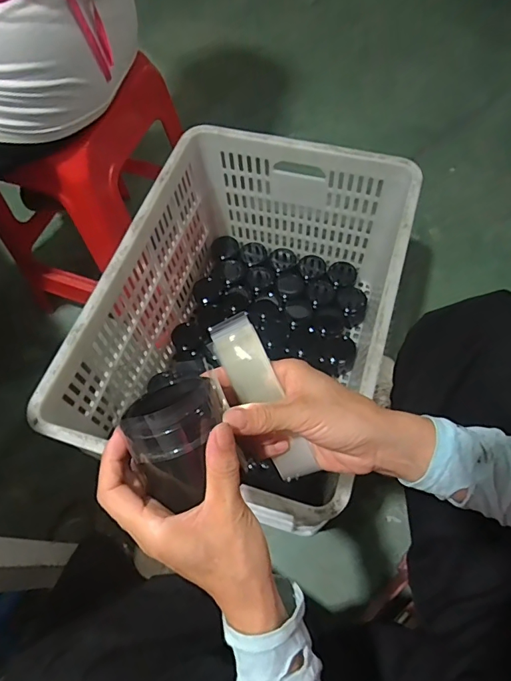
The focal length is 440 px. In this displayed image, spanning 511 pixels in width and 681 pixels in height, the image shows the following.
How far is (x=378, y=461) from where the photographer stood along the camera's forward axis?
29.4cm

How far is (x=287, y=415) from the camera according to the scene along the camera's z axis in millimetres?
277

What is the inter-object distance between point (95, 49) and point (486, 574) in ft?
2.505

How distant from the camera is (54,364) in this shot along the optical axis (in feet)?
1.964

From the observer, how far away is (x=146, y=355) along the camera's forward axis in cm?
85.6

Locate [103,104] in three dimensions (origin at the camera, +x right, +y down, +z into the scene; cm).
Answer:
(-21.3, -33.2, 61.7)

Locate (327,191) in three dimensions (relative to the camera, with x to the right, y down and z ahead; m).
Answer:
(0.136, -0.281, 0.827)

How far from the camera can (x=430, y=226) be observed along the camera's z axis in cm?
110.3

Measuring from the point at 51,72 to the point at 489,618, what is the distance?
76.5cm

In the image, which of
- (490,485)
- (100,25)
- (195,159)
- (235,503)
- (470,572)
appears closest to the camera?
(235,503)

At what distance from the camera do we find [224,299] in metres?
0.979

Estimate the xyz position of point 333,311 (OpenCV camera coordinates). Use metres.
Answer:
(0.169, -0.063, 0.961)

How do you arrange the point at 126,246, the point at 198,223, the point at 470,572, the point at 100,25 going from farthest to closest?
the point at 198,223
the point at 126,246
the point at 100,25
the point at 470,572

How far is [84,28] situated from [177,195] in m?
0.286

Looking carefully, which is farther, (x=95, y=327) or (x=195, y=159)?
(x=195, y=159)

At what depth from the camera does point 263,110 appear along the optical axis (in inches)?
40.71

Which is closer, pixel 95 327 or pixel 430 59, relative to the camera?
pixel 95 327

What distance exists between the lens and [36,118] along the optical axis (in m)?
0.569

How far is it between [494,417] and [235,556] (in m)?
0.367

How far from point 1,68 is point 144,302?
38.5 centimetres

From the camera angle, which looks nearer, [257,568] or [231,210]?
[257,568]

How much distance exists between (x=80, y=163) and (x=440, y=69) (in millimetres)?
1232

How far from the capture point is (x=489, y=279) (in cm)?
117.3
